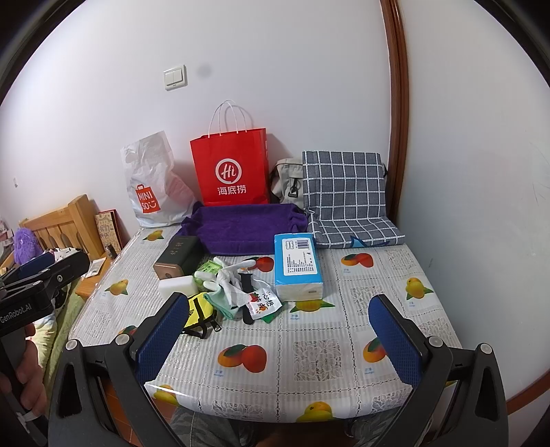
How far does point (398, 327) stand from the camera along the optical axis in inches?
2.90

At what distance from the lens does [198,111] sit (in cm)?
63.0

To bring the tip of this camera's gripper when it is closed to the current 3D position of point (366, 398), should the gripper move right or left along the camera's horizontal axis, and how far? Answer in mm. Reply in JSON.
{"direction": "right", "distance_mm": 133}

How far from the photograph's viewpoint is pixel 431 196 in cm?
54.4

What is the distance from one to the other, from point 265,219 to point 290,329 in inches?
15.28

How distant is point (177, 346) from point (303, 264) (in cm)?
29.7

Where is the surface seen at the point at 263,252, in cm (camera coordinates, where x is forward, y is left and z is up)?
(53.5, 3.9, -4.6)

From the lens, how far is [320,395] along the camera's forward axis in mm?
249

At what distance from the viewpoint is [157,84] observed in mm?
551

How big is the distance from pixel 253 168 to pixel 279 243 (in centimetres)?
28.7

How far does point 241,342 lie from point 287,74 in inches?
30.50

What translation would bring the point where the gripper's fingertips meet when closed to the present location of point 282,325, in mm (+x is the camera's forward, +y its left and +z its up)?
(236, -5, -131)

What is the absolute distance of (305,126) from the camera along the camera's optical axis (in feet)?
2.212

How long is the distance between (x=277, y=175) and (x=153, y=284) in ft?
1.716

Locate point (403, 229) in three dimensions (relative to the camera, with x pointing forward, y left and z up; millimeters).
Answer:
(751, -498, 19)

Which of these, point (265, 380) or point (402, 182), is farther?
point (402, 182)

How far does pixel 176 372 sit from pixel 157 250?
0.403 metres

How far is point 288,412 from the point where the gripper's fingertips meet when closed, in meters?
0.246

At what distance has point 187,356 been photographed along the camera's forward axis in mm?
309

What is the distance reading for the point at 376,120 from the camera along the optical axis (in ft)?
2.128

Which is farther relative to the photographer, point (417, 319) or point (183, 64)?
point (183, 64)

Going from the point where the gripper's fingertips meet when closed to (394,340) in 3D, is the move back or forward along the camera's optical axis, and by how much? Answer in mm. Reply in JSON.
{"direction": "back", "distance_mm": 55}

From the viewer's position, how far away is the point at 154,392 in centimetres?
23.7

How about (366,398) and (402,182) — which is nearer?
(366,398)

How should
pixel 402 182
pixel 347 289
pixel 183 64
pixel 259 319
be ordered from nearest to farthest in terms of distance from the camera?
1. pixel 259 319
2. pixel 347 289
3. pixel 183 64
4. pixel 402 182

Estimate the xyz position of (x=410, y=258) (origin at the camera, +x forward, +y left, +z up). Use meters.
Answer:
(0.487, -0.353, -0.065)

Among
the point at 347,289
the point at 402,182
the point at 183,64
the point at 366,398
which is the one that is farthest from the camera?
the point at 402,182
